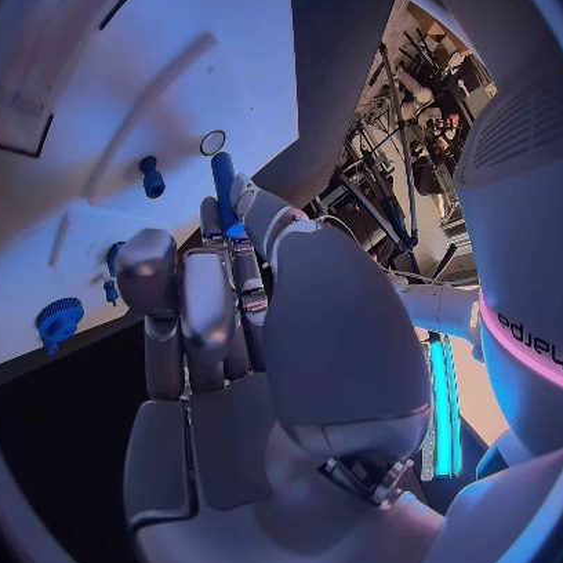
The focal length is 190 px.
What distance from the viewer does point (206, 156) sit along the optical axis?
130mm

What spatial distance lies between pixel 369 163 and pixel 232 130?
2.096 ft

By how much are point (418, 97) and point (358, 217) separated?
5.102 ft

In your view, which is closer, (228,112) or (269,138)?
(228,112)

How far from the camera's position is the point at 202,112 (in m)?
0.09

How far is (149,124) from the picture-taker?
0.242 feet

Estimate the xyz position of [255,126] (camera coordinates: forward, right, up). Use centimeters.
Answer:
(14.4, -2.4, 11.3)

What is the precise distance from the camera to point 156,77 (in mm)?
57

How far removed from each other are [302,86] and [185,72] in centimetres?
11.6

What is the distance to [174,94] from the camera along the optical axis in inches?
2.77

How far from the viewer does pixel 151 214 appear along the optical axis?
0.14 m

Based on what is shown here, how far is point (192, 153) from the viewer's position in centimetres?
11.7

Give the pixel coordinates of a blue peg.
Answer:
(222, 180)

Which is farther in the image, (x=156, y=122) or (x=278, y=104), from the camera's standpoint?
(x=278, y=104)

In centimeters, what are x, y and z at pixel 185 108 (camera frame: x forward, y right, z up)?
(8.2, -5.8, 8.2)

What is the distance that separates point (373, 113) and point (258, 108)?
9.955 feet

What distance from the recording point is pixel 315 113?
187 mm

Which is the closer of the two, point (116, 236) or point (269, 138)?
point (116, 236)
